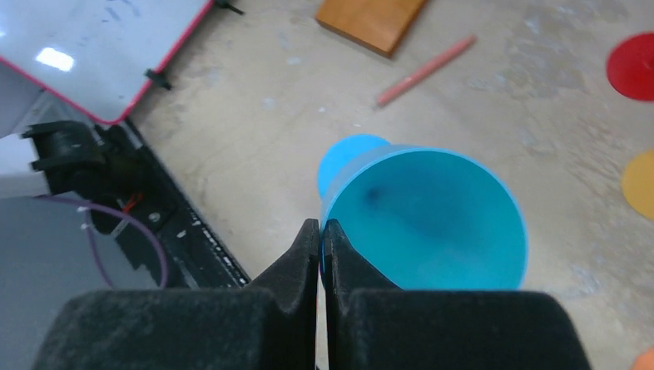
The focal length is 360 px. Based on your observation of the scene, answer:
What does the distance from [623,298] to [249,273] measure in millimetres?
412

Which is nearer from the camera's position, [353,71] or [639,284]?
[639,284]

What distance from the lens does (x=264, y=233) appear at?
18.94 inches

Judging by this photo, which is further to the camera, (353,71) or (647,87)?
(353,71)

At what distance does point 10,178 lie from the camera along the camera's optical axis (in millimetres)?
397

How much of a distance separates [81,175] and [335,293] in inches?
18.67

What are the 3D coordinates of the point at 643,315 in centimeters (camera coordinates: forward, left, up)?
(33.9, -30.0, -12.4)

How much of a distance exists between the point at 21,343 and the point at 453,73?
2.567ft

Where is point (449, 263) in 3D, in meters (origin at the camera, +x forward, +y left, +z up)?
(0.168, -0.057, -0.037)

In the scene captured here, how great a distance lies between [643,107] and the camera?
364 millimetres

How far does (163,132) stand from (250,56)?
0.181 metres

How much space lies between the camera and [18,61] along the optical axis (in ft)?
1.603

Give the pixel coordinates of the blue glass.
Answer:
(423, 219)

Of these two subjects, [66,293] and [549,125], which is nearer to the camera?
[549,125]

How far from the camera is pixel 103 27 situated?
19.80 inches

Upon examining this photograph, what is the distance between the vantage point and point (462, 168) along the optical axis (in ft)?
0.490

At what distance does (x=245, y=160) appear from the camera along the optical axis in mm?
507

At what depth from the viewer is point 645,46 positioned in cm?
36.9
